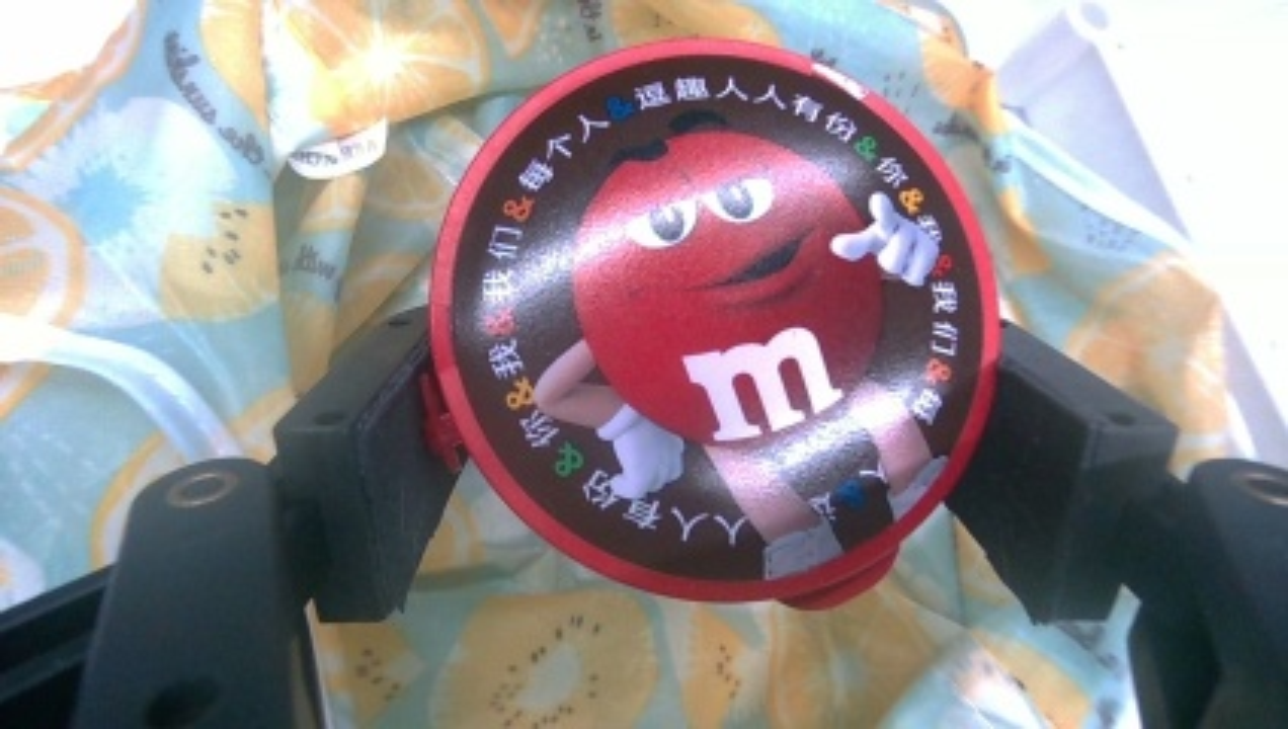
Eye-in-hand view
Can the hand, opened 10 cm, get around the round red candy tin?
Answer:
Yes.
Identify whichever of the cloth and the round red candy tin lies farther from the camera.
Answer:
The cloth.
Measure the cloth at (220, 226) to the round red candy tin at (712, 302), straight line. Report lengths in cm.
Answer:
9.3 cm.
